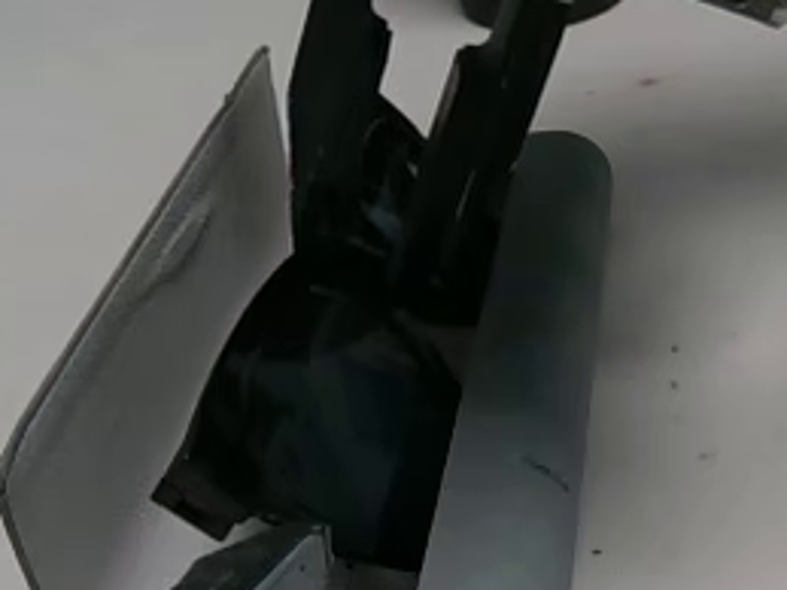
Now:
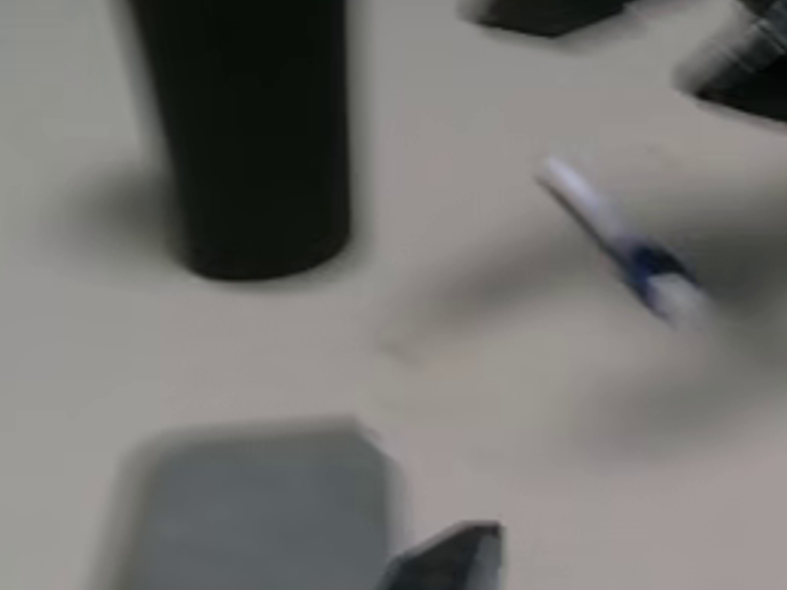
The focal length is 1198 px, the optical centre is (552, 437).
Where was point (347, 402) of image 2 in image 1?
[595, 123]
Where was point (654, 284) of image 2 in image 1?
out of view
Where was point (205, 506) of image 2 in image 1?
hidden
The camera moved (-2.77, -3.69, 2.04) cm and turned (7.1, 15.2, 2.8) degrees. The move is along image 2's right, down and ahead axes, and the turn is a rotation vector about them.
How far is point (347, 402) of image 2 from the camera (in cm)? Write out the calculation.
Same point in image 1: (595, 123)
Lens distortion: small
Corrected for the turn = (595, 123) rotated by (-7.1, -15.2, -2.8) degrees = (263, 278)
Disparity in y = 278 − 402 = -124 px
Pixels from centre = 278 − 437 = -159 px
Depth = (focal length × move down − pixels from centre × move ahead) / disparity = (1198 × (-3.69) − (-159) × 2.04) / (-124) = (-4420.62 − (-324.36)) / (-124) = -4096.26 / (-124) = 33.0 cm
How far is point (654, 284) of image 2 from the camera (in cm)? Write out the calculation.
Same point in image 1: out of view, so can't triangulate
Depth ≈ 35.9 cm
